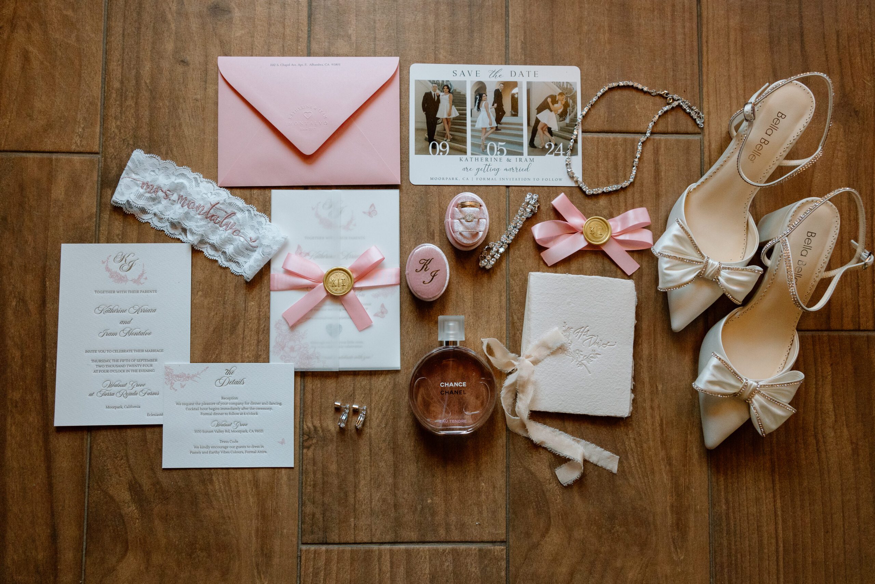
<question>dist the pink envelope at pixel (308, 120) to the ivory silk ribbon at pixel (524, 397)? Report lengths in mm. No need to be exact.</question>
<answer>Approximately 351 millimeters.</answer>
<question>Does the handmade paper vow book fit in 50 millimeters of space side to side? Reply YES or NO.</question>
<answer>NO.</answer>
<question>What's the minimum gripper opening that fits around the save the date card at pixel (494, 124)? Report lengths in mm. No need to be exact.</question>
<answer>Approximately 172 millimeters.</answer>
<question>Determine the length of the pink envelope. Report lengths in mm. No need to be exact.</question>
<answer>Approximately 183 millimeters.</answer>
